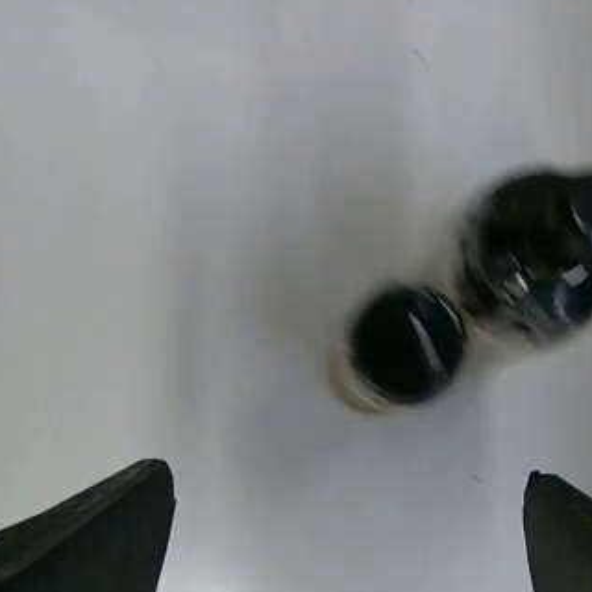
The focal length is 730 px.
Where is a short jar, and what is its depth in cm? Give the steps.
Location: (404, 343)
Edges: (339, 348), (467, 348)
Size in pixels = 467 - 339 = 128 px
Actual size ≈ 4.2 cm
Distance = focal length · actual size / size in pixels = 730 · 4.2 / 128 = 24.0 cm
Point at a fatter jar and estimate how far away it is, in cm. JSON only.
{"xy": [544, 259], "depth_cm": 22.5}
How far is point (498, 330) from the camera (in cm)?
25.3
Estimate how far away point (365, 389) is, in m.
0.239
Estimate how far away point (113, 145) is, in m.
0.329
